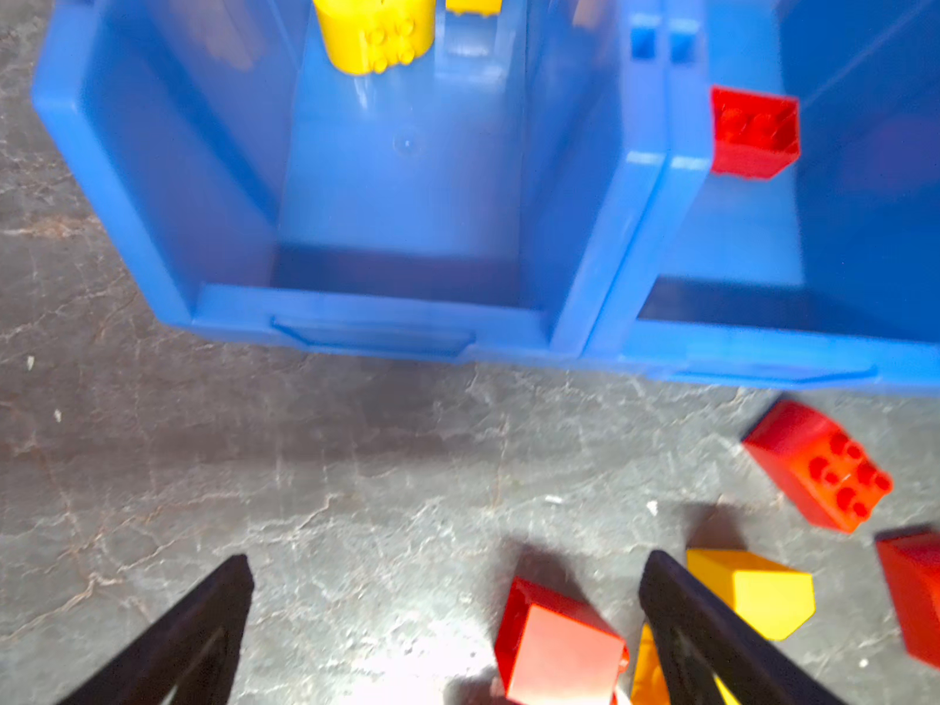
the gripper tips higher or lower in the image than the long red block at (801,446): lower
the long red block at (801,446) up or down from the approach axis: down
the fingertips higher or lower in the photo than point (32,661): higher
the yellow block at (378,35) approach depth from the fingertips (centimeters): 18.4
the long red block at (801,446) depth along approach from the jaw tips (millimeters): 81
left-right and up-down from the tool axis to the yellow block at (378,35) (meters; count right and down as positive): [-0.031, -0.131]
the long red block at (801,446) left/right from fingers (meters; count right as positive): 0.165
